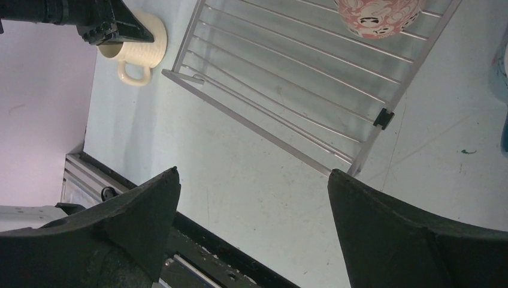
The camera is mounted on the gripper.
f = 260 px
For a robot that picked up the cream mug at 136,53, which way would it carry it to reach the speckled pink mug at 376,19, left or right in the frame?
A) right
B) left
A
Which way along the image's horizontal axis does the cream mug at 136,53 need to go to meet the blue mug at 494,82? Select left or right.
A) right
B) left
A
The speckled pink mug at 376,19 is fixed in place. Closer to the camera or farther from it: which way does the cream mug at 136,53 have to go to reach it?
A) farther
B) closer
B
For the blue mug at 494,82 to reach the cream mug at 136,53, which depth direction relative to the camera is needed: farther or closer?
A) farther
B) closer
A
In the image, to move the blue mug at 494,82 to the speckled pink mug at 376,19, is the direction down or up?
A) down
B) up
B
